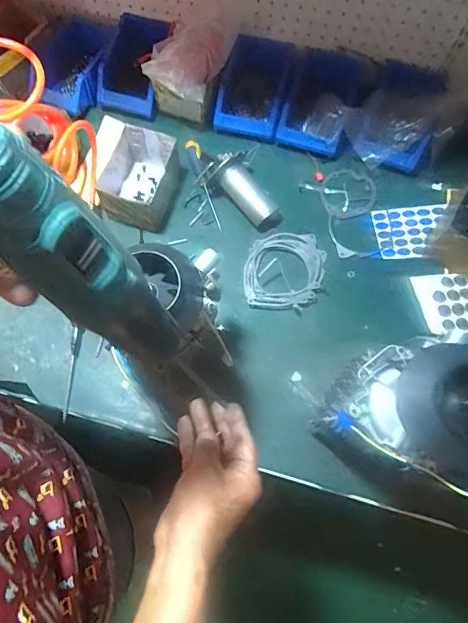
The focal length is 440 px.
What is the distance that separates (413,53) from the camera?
0.795 m

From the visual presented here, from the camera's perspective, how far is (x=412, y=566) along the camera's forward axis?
132.7 cm

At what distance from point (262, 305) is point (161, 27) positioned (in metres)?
0.571

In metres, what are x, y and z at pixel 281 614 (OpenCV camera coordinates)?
(0.128, 0.861, 1.322)

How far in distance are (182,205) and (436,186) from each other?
467 millimetres

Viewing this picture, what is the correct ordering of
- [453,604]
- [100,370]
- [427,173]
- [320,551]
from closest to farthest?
[100,370] → [427,173] → [453,604] → [320,551]

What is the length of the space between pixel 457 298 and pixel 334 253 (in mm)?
211

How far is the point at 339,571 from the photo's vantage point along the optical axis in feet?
4.459

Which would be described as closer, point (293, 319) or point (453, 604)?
point (293, 319)

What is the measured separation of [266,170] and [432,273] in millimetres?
342

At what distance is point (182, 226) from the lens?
807 mm

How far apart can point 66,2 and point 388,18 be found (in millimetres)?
625

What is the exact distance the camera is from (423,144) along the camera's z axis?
0.770m

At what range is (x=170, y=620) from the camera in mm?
350

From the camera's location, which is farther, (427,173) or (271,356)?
(427,173)

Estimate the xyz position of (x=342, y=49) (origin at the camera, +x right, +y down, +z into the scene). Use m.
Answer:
(0.198, -0.488, 0.808)

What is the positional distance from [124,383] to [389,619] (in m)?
1.071

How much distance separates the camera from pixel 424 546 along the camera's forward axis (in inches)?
52.77

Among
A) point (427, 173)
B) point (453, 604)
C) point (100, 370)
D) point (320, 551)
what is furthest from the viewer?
point (320, 551)

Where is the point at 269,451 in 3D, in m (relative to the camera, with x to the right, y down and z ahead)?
(0.051, 0.211, 0.691)

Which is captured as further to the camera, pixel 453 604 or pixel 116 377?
pixel 453 604

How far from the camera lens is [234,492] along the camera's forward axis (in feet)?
1.340

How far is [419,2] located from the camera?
71.5 cm
